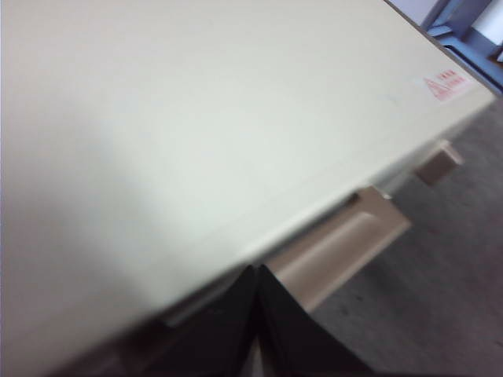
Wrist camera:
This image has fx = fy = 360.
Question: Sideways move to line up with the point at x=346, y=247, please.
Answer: Right: 0.037m

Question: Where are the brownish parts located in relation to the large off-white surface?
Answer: Under its edge

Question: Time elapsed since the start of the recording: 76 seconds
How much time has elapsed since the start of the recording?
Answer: The elapsed time is 76 seconds.

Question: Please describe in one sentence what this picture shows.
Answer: The picture is a blurry close-up of a large, smooth off-white surface with a straight edge, with brownish parts beneath that edge and a dark grey area beyond.

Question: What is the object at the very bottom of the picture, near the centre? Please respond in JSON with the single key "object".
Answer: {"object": "black pointed gripper finger"}

